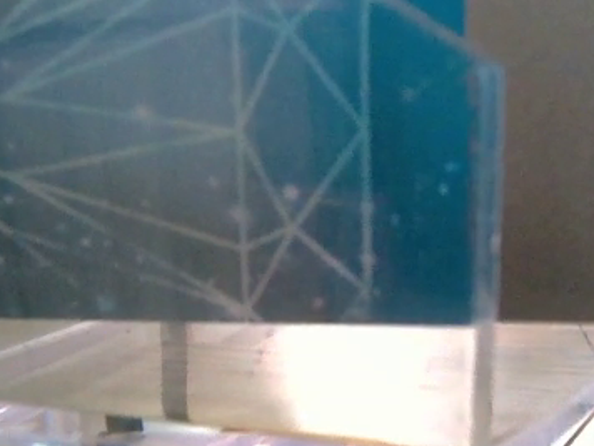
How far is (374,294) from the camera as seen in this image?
42mm

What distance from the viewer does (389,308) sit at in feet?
0.139

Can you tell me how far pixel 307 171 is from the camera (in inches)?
1.64

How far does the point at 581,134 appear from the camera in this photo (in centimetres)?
3.9

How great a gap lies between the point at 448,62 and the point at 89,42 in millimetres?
23

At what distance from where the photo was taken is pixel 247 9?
4.0 centimetres

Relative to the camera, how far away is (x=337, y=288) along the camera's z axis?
43 millimetres

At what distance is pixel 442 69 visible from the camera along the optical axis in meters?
0.039

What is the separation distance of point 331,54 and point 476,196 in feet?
0.040

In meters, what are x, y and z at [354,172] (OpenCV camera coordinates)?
(0.004, -0.003, 0.041)

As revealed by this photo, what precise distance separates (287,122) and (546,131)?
16 millimetres

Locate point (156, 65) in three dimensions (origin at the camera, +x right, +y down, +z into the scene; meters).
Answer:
(-0.009, -0.010, 0.042)

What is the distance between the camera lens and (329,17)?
0.039 m

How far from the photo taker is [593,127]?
3.9 cm

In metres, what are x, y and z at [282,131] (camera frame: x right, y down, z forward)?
(-0.001, -0.006, 0.041)
